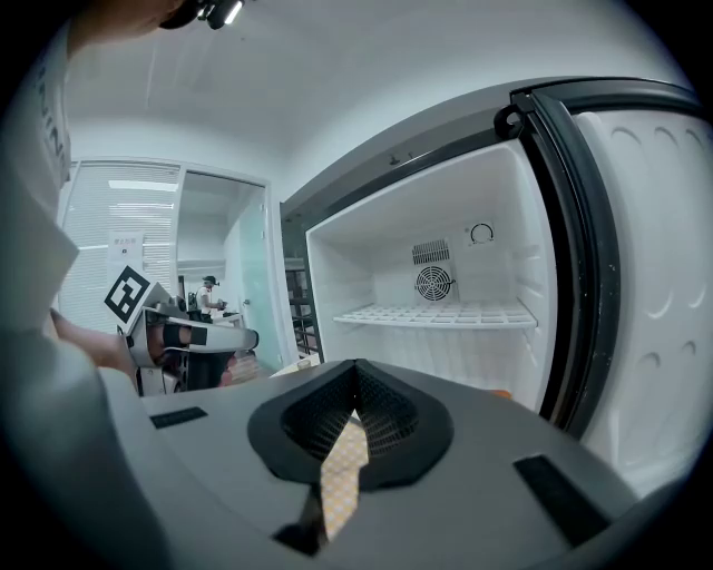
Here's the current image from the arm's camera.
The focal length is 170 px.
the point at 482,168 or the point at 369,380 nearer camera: the point at 369,380
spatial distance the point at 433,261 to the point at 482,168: 226 millimetres
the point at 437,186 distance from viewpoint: 177 millimetres
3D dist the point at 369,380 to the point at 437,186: 213 millimetres
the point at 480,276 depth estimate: 286 millimetres
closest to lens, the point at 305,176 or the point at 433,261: the point at 433,261
